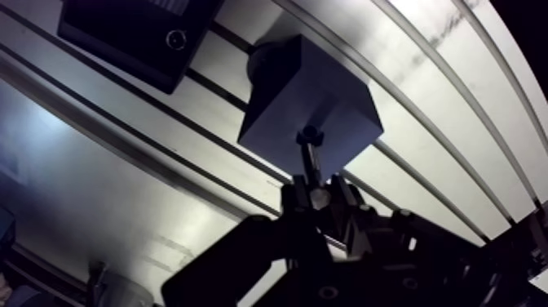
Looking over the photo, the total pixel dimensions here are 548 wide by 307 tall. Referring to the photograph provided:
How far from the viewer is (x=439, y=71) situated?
23.5cm

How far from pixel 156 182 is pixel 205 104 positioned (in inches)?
4.64

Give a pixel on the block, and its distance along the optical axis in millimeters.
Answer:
(326,89), 190 millimeters

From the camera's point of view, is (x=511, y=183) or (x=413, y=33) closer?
(x=413, y=33)

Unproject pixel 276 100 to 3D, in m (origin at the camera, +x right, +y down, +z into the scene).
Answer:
(0.009, -0.035, 0.197)

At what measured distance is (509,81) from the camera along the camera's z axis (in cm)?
22.6

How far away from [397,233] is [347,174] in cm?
21.9

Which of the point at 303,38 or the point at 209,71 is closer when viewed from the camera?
the point at 303,38

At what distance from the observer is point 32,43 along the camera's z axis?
0.26 meters

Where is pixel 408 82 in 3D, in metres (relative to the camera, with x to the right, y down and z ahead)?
(0.128, -0.065, 0.246)

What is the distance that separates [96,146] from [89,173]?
5.8 cm

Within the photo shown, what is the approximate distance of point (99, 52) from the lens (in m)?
0.23

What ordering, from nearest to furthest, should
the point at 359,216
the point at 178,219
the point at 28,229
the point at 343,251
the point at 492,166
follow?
1. the point at 359,216
2. the point at 492,166
3. the point at 178,219
4. the point at 343,251
5. the point at 28,229

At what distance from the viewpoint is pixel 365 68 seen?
0.820 ft

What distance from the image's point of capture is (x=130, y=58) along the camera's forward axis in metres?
0.23

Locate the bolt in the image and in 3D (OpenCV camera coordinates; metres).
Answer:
(311, 155), at (0.031, -0.001, 0.192)

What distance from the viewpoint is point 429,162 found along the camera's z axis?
0.30 meters

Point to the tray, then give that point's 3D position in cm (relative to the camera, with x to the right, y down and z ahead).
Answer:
(114,33), at (-12.3, -10.2, 22.6)

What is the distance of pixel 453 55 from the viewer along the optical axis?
223mm

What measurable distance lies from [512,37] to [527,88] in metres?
0.06
